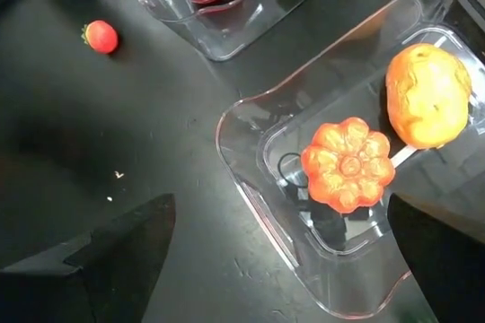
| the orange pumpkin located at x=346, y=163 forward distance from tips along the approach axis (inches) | 4.9 |
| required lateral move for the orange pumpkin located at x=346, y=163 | right |
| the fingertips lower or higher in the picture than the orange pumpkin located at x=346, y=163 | lower |
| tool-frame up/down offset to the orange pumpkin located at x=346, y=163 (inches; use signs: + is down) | 1.1 |
